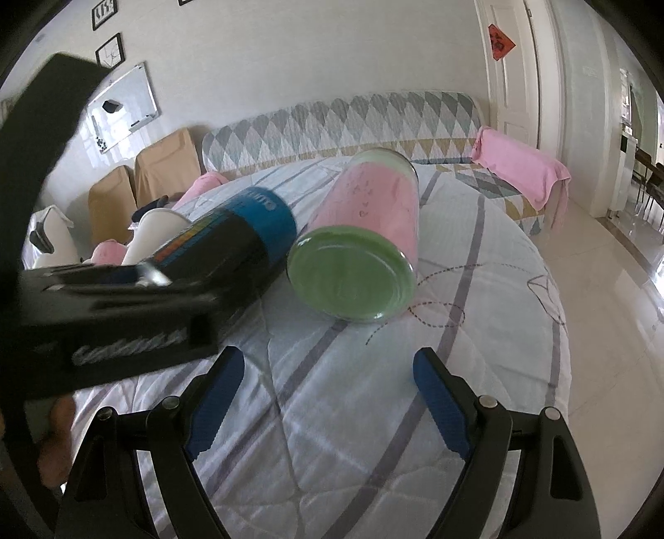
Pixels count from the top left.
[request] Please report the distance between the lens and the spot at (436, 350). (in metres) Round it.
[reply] 0.12
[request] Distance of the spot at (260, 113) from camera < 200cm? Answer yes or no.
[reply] Yes
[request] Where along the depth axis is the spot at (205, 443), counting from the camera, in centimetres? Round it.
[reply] 7
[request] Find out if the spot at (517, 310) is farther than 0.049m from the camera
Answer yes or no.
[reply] Yes
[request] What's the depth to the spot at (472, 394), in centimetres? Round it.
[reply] 7
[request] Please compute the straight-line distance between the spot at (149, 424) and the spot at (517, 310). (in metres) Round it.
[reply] 0.18
